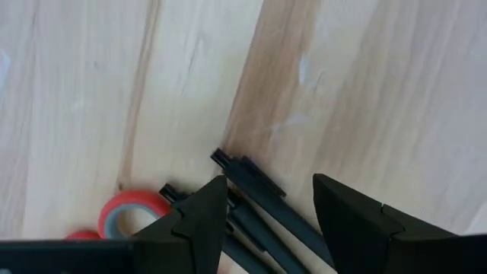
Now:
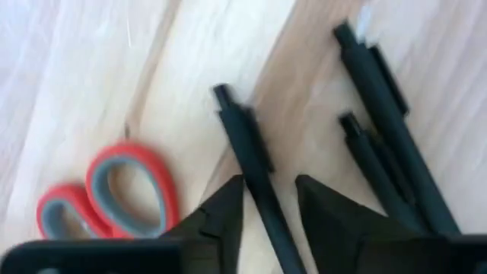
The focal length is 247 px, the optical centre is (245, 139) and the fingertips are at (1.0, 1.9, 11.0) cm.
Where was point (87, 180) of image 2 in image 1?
[99, 226]
